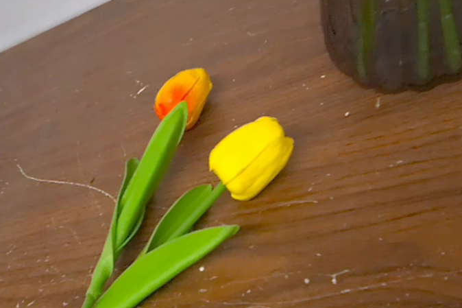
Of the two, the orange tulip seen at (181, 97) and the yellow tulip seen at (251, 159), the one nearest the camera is the yellow tulip.
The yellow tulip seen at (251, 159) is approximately 0.04 m in width.
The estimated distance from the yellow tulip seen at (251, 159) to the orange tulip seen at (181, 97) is 0.09 m.
